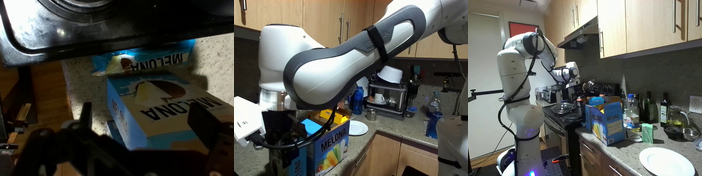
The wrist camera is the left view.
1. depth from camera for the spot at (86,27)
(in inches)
11.0 in
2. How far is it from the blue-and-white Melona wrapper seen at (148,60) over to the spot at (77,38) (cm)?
14.1 cm
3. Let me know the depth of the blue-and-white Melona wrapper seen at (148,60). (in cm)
34.6 cm
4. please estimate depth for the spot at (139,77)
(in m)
0.358 m
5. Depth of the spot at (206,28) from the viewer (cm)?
32.2 cm
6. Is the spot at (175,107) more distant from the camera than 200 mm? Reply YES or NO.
YES
